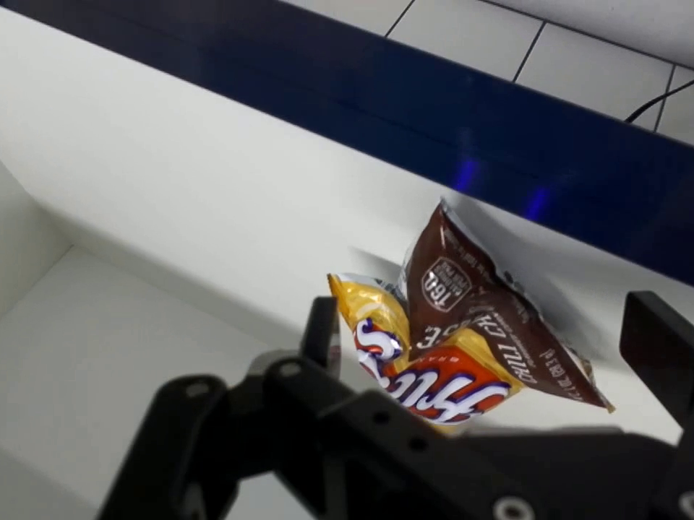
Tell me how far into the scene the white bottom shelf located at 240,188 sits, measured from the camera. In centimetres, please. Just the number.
30.2
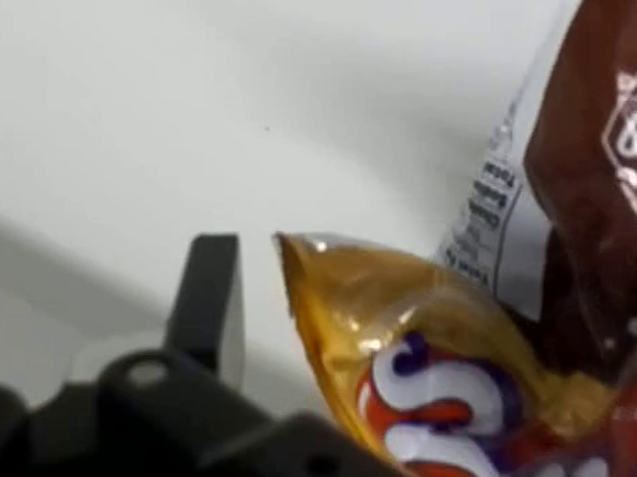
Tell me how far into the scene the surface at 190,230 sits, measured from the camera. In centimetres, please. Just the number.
32.7
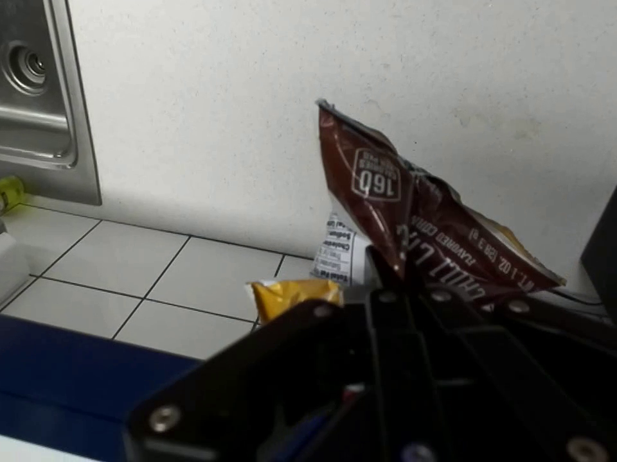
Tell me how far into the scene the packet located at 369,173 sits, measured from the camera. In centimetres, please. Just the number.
15.4
